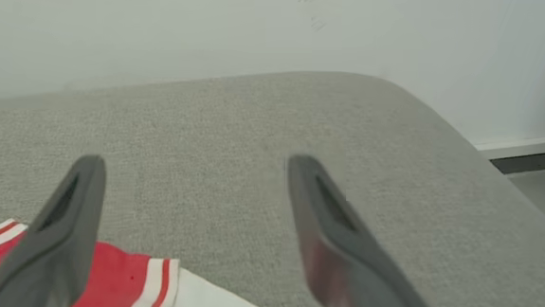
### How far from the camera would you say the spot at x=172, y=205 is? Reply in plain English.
The depth of the spot at x=172, y=205 is 28.6 cm.

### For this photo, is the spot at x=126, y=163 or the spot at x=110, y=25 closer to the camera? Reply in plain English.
Of the spot at x=126, y=163 and the spot at x=110, y=25, nearest the camera position is the spot at x=126, y=163.

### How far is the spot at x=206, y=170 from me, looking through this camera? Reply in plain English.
Measured from the camera, the spot at x=206, y=170 is 31.9 cm away.

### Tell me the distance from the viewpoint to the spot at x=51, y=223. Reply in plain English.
Along the camera's viewing axis, the spot at x=51, y=223 is 8.3 cm out.

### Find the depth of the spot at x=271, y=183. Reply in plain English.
By my estimate, the spot at x=271, y=183 is 31.4 cm from the camera.

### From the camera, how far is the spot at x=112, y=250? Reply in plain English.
By my estimate, the spot at x=112, y=250 is 24.2 cm from the camera.

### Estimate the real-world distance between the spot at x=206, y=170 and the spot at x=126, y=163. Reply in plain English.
The distance from the spot at x=206, y=170 to the spot at x=126, y=163 is 5.7 cm.

